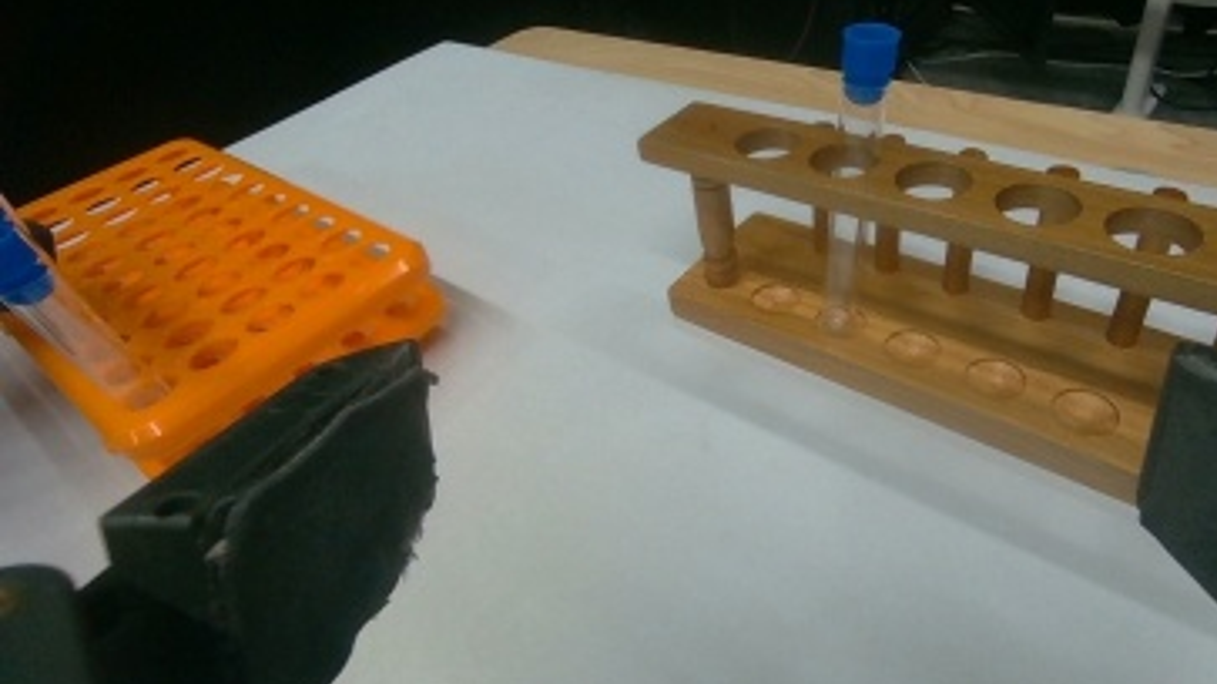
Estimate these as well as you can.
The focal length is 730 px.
Between the blue cap @ (870, 35) and the wooden rack @ (1034, 370), the one that comes first in depth is the blue cap.
The orange rack @ (243, 279) lies at roughly 12 in from the camera.
